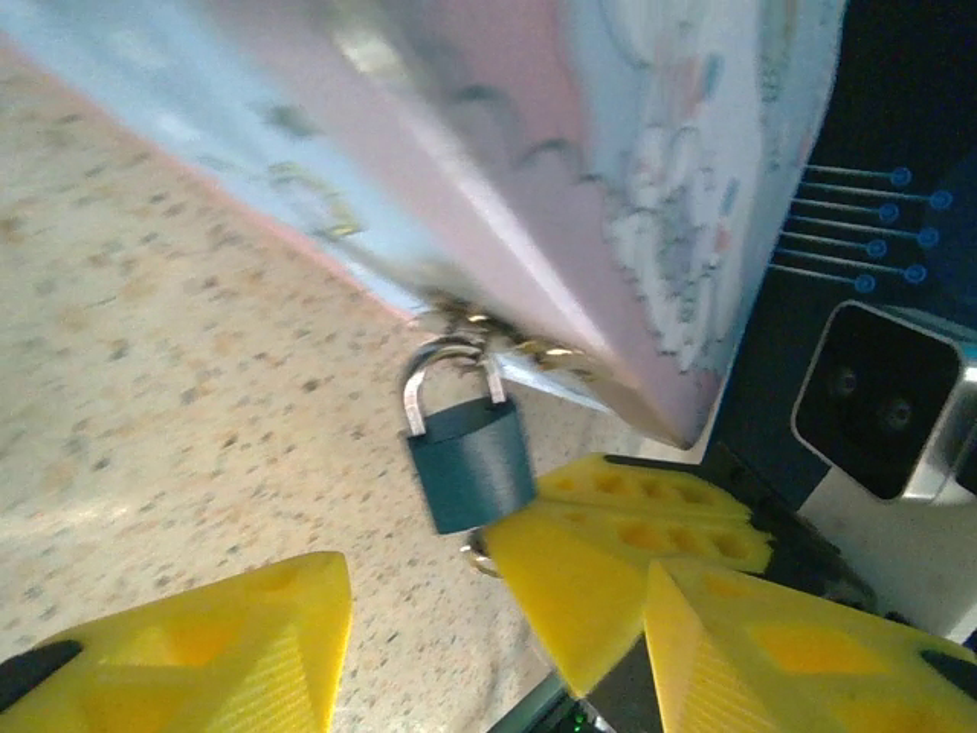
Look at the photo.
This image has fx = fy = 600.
| fingertip line-up move for the padlock | Left by 0.6 cm, up by 0.5 cm |
| lateral correction for the metal shackle @ (435,351) | Left |
| end effector approach distance the metal shackle @ (435,351) | 3.3 cm |
| jaw tips to the padlock forward along the gripper's pointing direction | 2.9 cm |
